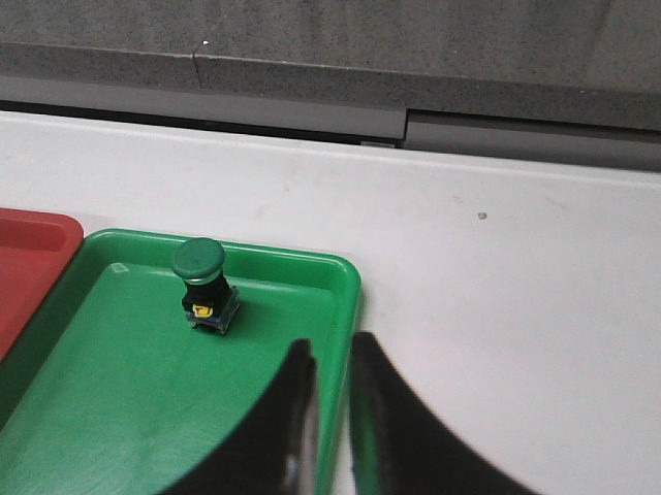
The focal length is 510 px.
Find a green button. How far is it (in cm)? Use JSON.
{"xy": [205, 288], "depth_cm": 37.2}
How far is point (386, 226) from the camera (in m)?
0.490
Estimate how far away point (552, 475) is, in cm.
6.2
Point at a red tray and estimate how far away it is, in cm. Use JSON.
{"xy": [26, 268], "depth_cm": 46.2}
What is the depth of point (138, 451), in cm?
7.2
